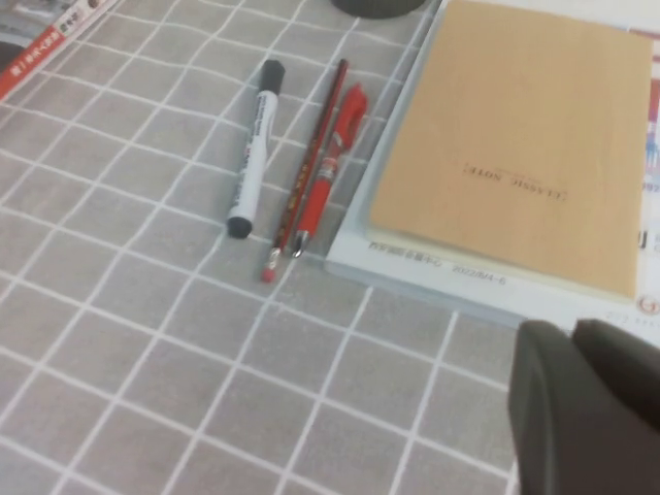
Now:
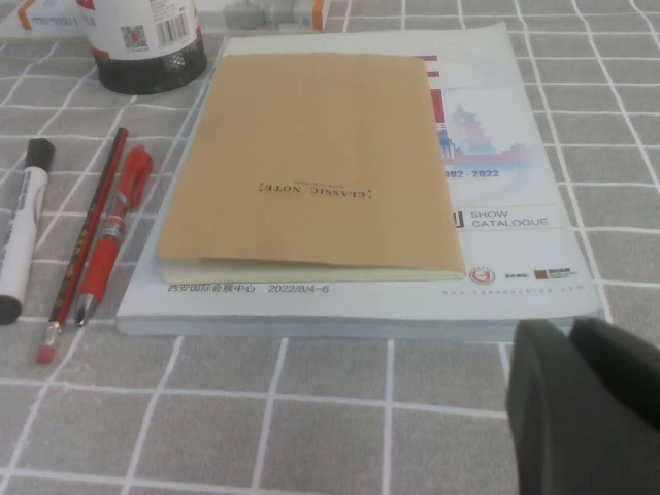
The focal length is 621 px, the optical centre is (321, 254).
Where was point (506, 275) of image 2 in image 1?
out of view
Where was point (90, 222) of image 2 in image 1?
[310, 157]
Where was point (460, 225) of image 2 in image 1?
[642, 245]
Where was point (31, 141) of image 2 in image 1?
[267, 61]
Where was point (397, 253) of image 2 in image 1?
[576, 265]
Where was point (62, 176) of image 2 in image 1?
[288, 101]
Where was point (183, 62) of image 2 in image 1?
out of view
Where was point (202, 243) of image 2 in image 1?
[406, 217]
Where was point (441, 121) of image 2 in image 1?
[653, 120]
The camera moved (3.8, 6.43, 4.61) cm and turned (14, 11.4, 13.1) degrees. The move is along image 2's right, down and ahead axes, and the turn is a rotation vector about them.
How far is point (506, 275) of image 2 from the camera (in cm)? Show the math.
In image 1: out of view, so can't triangulate
Depth ≈ 28.6 cm
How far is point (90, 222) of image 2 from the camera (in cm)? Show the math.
In image 1: (310, 157)
Lens distortion: small
Without the rotation = (310, 157) rotated by (-14, -11.4, -13.1) degrees = (181, 328)
Shift in y = 328 − 222 = 106 px
Pixels from centre = 328 − 254 = 74 px
Depth = (focal length × move down − pixels from centre × move ahead) / shift = (621 × 6.43 − 74 × 4.61) / 106 = (3993.03 − 341.14) / 106 = 3651.89 / 106 = 34.5 cm
